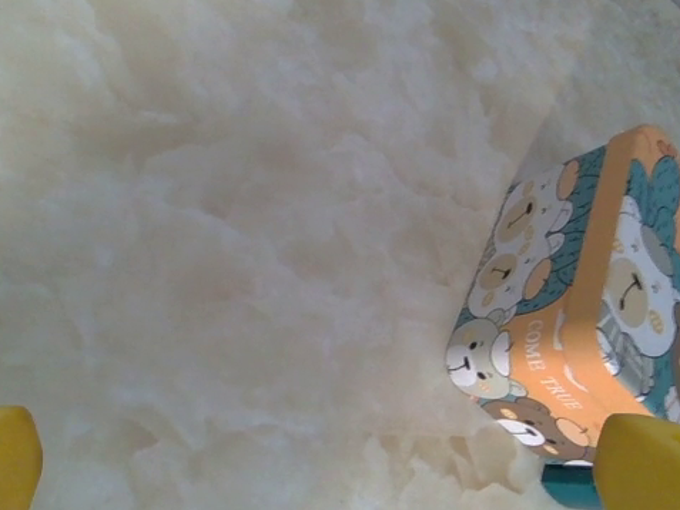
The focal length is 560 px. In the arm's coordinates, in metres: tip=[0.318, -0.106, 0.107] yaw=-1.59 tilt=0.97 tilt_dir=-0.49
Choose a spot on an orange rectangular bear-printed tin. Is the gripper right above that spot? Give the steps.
Orange rectangular bear-printed tin: at (622, 295)
Where the gripper would land: (141, 444)
Gap right in the image ≈ 0.137 m
Gap up in the image ≈ 0.049 m
Image right, in the arm's axes = (cos(yaw), sin(yaw)) = (cos(-1.59), sin(-1.59)) = (-0.019, -1.000)
Image up, in the arm's axes = (-sin(yaw), cos(yaw)) = (1.000, -0.019)
Move = gap right · image right + gap up · image up = 0.137 · (-0.019, -1.000) + 0.049 · (1.000, -0.019) = (0.046, -0.138) m
Target = tip + move = (0.318, -0.106) + (0.046, -0.138) = (0.364, -0.244) m
Distance to move = √(0.046² + (-0.138)²) = 0.145 m
Lined up (within 0.02 m)? 0.145 ≥ 0.02, so no
